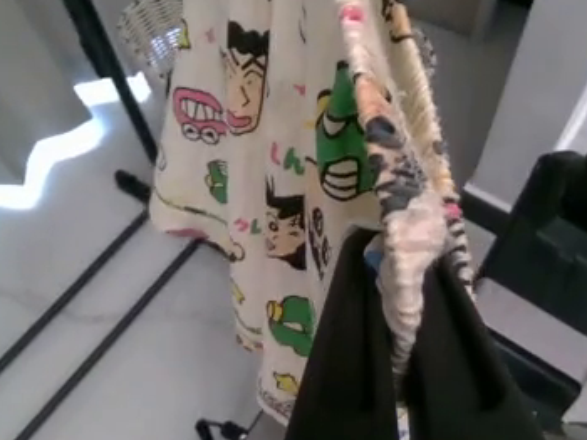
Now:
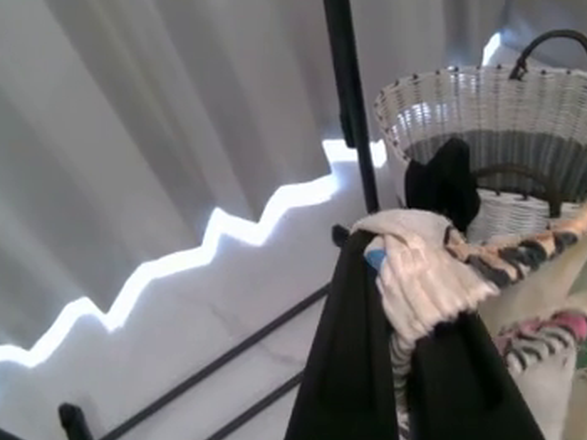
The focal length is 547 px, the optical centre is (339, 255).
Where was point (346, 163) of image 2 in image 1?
[107, 104]
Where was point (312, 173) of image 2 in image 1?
[71, 121]
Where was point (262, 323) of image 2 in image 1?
[60, 289]
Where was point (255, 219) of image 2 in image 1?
[19, 181]
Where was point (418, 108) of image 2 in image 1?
[165, 26]
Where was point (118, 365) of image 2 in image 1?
out of view
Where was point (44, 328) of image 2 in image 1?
out of view
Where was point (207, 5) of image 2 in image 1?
out of view
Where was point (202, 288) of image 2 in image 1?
out of view
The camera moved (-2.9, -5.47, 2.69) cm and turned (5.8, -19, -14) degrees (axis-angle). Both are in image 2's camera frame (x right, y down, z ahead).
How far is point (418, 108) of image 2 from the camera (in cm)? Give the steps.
In image 1: (165, 26)
Lens distortion: small
With the camera's turn undone = (165, 26) rotated by (-5.8, 19, 14) degrees = (402, 83)
Parallax in y = 83 - 108 = -25 px
Pixels from centre = 83 - 255 = -172 px
Depth = (focal length * move down - pixels from centre * move ahead) / parallax = (547 * (-5.47) - (-172) * 2.69) / (-25) = (-2992.09 - (-462.68)) / (-25) = -2529.41 / (-25) = 101.2 cm
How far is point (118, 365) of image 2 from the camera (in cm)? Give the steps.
In image 1: out of view, so can't triangulate
Depth by eye: about 121.0 cm
